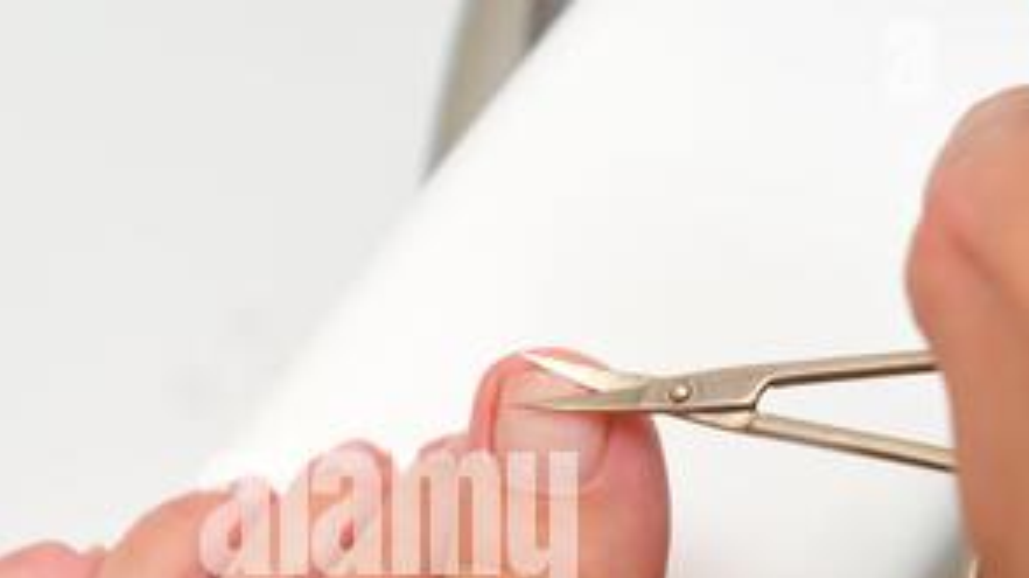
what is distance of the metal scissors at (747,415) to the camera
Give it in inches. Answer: Around 17.3 in
